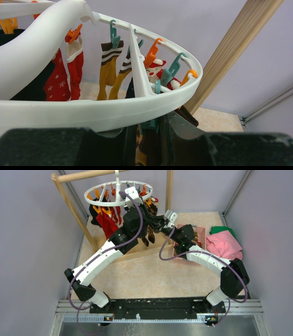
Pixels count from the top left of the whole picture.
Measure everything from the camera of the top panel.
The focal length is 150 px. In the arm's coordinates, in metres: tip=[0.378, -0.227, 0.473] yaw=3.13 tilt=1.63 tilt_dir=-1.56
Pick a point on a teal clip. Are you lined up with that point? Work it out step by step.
Teal clip: pixel (151, 124)
Spot straight below the gripper: (148, 102)
Gap right in the image ≈ -0.001 m
Gap up in the image ≈ -0.029 m
Image right, in the arm's axes = (cos(yaw), sin(yaw)) = (cos(3.13), sin(3.13)) = (-1.000, 0.012)
Image up, in the arm's axes = (-sin(yaw), cos(yaw)) = (-0.012, -1.000)
Move = gap right · image right + gap up · image up = -0.001 · (-1.000, 0.012) + (-0.029) · (-0.012, -1.000) = (0.001, 0.029) m
Target = tip + move = (0.378, -0.227) + (0.001, 0.029) = (0.379, -0.198) m
Distance to move = √(0.001² + 0.029²) = 0.029 m
Lined up (within 0.02 m)? 0.029 ≥ 0.02, so no
